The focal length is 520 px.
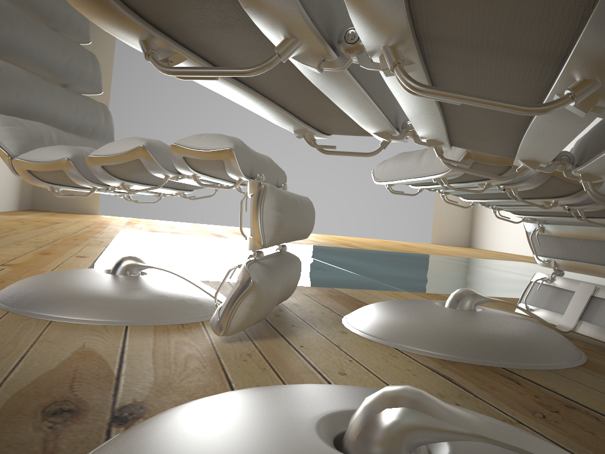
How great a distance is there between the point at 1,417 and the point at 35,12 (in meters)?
1.14

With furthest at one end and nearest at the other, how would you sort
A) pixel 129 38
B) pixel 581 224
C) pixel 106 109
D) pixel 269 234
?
pixel 106 109 → pixel 581 224 → pixel 269 234 → pixel 129 38

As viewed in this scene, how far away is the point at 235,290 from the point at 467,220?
24.0ft

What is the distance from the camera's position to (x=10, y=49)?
3.91ft

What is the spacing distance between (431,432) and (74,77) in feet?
4.47

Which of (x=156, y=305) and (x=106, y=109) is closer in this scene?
(x=156, y=305)

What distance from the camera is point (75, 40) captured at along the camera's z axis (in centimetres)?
155

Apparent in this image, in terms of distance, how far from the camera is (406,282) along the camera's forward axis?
2.26 meters

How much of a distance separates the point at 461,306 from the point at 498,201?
0.92ft

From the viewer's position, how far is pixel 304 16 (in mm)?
273

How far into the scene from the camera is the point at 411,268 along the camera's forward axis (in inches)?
118

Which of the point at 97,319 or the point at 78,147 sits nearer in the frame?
the point at 97,319

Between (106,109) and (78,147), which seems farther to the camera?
(106,109)

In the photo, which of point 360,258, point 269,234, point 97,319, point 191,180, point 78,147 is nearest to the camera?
point 269,234

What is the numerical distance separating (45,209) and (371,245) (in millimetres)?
3843

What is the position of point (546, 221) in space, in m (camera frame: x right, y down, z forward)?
(0.67, 0.03, 1.43)

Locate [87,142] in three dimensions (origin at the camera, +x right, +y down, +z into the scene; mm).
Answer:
(-534, -170, 1303)

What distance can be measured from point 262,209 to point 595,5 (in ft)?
2.53

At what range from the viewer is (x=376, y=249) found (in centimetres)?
475

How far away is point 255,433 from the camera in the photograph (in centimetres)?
44

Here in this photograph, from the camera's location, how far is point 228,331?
0.95 meters

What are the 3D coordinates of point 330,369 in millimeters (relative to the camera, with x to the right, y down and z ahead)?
(46, 259, 860)

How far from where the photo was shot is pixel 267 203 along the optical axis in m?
0.95
